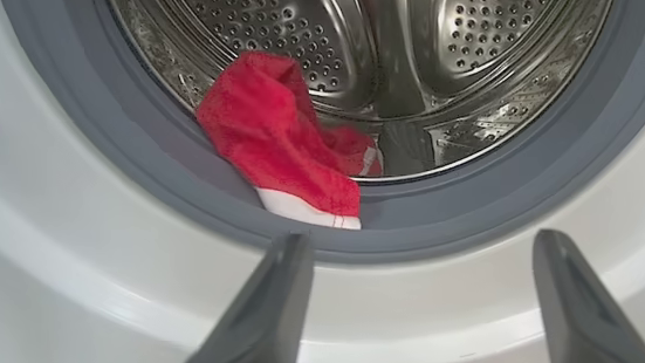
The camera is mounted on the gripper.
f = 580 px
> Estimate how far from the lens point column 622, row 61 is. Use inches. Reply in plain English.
The distance between the lens and point column 622, row 61 is 11.0 inches.
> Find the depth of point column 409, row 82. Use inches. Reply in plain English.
The camera depth at point column 409, row 82 is 25.8 inches.
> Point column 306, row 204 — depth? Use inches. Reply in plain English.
The camera sees point column 306, row 204 at a depth of 14.1 inches.
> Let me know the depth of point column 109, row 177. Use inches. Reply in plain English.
Point column 109, row 177 appears at a camera distance of 13.3 inches.
